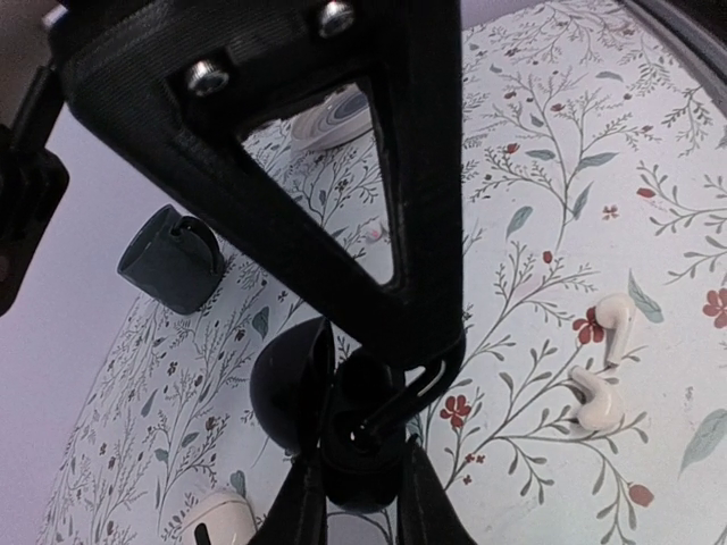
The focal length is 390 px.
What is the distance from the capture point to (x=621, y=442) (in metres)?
0.115

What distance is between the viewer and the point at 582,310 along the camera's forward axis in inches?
6.27

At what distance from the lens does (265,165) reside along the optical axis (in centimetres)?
53.8

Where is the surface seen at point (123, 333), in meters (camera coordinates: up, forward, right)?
(-0.095, 0.483, -0.342)

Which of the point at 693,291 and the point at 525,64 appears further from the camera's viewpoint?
the point at 525,64

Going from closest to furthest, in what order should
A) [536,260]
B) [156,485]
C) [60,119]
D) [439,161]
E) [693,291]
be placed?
[439,161] < [693,291] < [536,260] < [156,485] < [60,119]

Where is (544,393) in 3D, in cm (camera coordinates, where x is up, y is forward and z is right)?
(-5.4, 14.8, 7.9)

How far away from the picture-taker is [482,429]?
154mm

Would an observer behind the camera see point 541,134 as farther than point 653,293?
Yes

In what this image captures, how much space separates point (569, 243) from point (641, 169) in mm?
69

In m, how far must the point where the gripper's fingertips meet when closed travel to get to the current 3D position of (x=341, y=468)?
0.020

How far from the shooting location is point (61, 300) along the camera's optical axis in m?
0.432

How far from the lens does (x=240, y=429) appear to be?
0.775ft

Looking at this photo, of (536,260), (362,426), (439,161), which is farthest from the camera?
(536,260)

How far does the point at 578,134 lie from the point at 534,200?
0.221ft

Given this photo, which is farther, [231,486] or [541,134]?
[541,134]

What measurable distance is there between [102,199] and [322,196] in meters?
0.388

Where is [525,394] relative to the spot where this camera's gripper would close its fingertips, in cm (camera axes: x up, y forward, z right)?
(-0.4, 5.9, 7.2)

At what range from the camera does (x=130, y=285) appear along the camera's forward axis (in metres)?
0.526

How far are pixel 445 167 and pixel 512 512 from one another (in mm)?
136

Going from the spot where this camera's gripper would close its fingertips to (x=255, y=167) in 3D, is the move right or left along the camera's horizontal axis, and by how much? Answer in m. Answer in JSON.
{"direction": "left", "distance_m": 0.016}

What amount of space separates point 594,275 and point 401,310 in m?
0.142

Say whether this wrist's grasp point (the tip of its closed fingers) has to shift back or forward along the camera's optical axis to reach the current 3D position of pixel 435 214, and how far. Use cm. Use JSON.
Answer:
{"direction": "back", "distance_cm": 2.7}

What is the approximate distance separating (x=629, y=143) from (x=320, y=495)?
25.1 cm

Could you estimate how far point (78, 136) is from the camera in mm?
473

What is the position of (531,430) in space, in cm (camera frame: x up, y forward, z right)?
(-6.8, 14.1, 7.1)

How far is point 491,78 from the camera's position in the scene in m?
0.335
